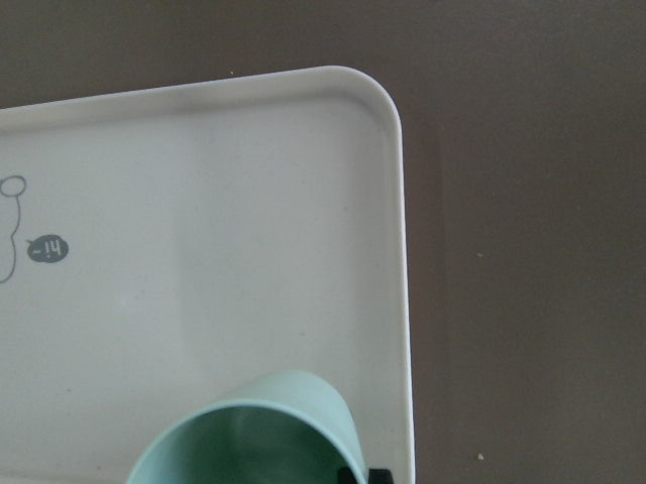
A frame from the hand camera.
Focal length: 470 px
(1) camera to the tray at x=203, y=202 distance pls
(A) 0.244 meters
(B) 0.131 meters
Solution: (A) 0.244 meters
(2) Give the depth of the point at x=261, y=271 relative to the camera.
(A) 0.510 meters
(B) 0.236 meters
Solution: (B) 0.236 meters
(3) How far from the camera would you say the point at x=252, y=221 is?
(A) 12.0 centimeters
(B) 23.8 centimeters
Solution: (B) 23.8 centimeters
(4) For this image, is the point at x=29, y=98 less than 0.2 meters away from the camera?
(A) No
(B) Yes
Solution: (A) No
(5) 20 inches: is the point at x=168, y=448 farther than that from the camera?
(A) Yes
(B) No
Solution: (B) No
